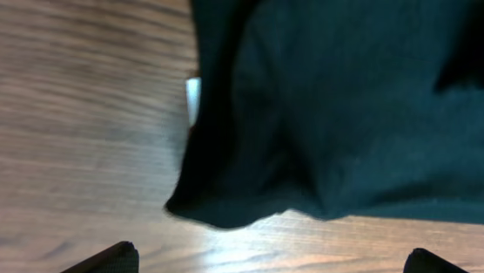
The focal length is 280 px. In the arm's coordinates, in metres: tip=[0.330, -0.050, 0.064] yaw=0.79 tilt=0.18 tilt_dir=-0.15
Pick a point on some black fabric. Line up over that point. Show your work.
Black fabric: at (335, 138)
Where the gripper would land: (259, 148)
Error right in the picture ≈ 0.042 m
Error up in the picture ≈ 0.005 m
Picture right, in the arm's axes = (cos(yaw), sin(yaw)) = (cos(0.79), sin(0.79)) = (0.704, 0.710)
Picture up, in the arm's axes = (-sin(yaw), cos(yaw)) = (-0.710, 0.704)
Move = error right * picture right + error up * picture up = 0.042 * (0.704, 0.710) + 0.005 * (-0.710, 0.704) = (0.026, 0.033) m
Goal = tip + move = (0.330, -0.050) + (0.026, 0.033) = (0.356, -0.017) m
Length of the move = sqrt(0.026^2 + 0.033^2) = 0.042 m
Lined up before moving (within 0.02 m)? 0.042 >= 0.02, so no
